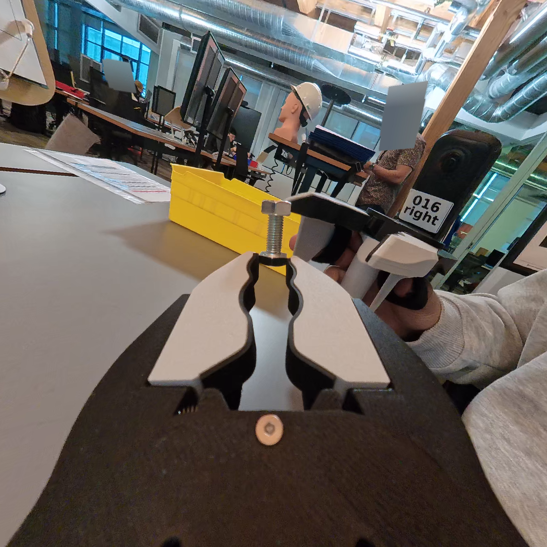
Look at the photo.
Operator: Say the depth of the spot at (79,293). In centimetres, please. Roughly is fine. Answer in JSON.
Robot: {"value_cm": 22}
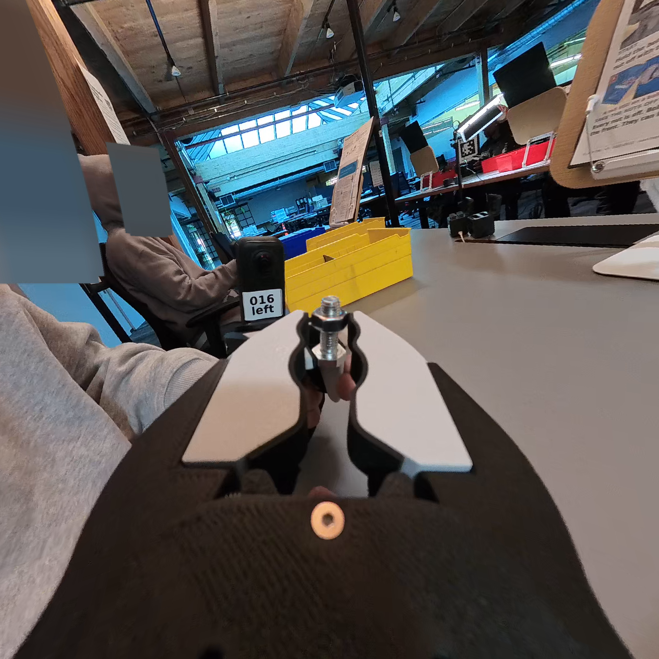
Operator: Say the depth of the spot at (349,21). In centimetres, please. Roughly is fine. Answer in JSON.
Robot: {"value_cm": 441}
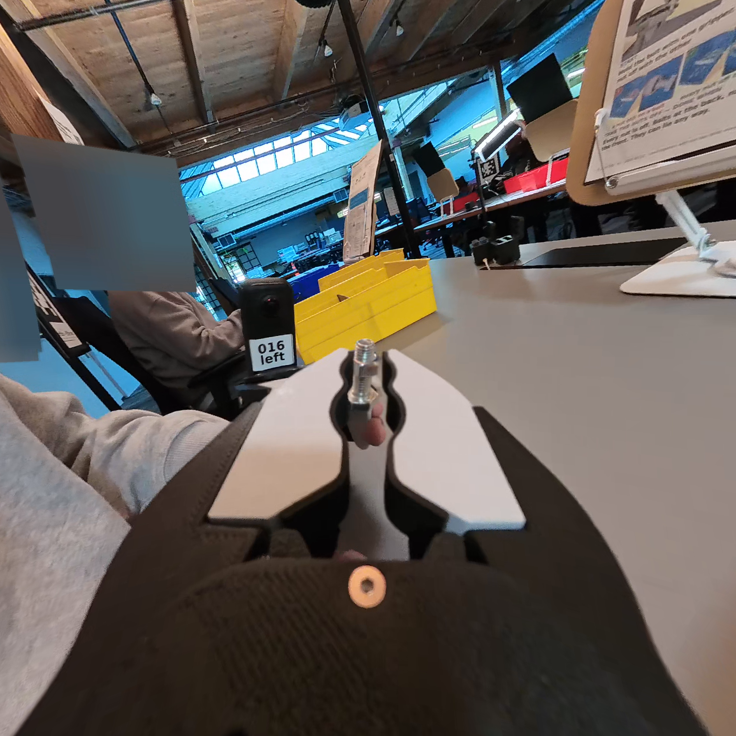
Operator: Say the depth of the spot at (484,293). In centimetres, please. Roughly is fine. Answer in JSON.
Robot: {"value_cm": 63}
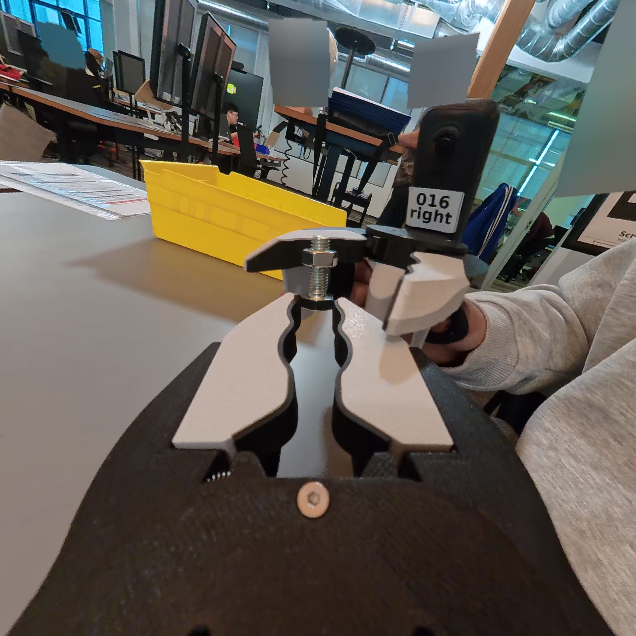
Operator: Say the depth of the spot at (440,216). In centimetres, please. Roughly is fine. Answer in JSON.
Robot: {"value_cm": 20}
